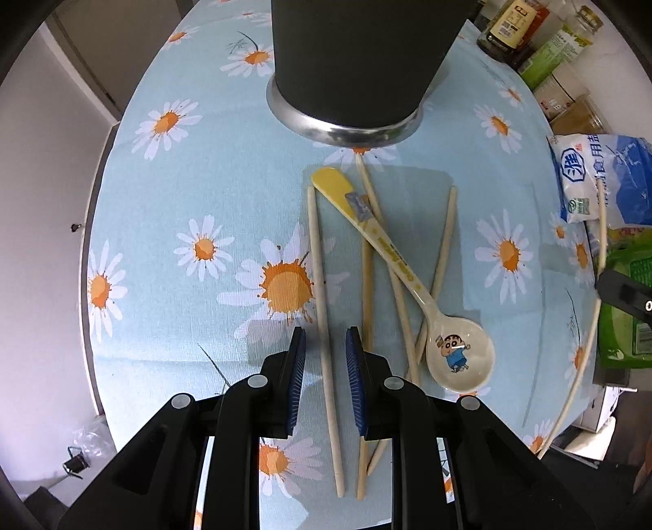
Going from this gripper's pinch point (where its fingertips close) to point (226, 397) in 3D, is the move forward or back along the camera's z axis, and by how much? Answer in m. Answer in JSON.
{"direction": "back", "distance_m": 0.061}

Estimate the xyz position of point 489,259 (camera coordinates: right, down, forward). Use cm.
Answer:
(11.0, -0.9, 14.6)

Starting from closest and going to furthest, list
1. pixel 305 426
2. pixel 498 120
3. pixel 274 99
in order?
pixel 305 426 → pixel 274 99 → pixel 498 120

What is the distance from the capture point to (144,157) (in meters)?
0.134

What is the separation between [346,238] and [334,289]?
0.095 ft

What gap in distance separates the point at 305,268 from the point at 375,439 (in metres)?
0.092

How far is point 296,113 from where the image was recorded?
13.8 centimetres

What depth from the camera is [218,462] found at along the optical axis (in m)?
0.045

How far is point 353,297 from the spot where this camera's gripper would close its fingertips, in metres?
0.026

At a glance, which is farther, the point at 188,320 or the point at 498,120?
the point at 498,120

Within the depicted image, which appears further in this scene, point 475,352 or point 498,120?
point 498,120

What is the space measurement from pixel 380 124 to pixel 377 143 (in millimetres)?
14

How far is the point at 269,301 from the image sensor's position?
0.130 m

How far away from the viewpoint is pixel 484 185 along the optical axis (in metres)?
0.154

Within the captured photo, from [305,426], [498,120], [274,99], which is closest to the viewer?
[305,426]

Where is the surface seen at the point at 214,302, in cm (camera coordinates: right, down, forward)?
(-6.2, 1.6, 12.7)

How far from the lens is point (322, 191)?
0.134m

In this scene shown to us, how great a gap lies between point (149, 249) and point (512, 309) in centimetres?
24.6

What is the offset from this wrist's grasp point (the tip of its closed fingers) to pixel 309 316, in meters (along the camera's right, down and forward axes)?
(-0.010, -0.012, 0.000)

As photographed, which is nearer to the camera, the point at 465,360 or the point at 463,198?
the point at 465,360

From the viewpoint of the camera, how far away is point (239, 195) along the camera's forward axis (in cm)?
13.6

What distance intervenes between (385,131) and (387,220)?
0.063 meters

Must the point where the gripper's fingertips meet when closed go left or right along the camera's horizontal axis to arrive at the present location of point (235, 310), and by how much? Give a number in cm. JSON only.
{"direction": "left", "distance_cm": 4.9}

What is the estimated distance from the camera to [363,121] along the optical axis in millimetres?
134

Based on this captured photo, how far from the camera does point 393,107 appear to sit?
0.124 metres

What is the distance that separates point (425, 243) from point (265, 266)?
0.094 m

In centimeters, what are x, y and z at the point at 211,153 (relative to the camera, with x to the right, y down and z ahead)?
(-7.6, -7.8, 13.9)
